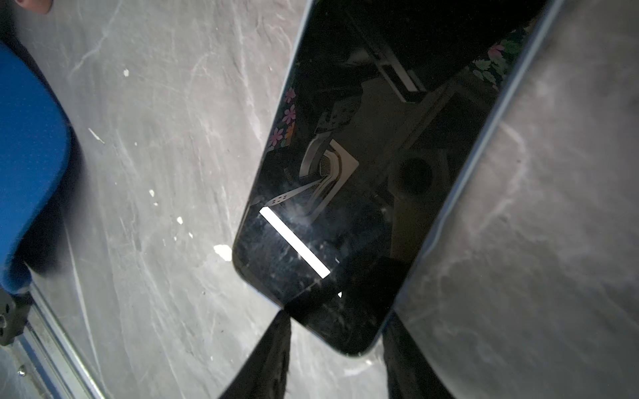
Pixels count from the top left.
the phone at column 363, row 173 horizontal side vs hand	right
the phone at column 363, row 173 depth from viewpoint (centimeters)	8.1
Fingers up or down in cam image for the phone at column 363, row 173	up
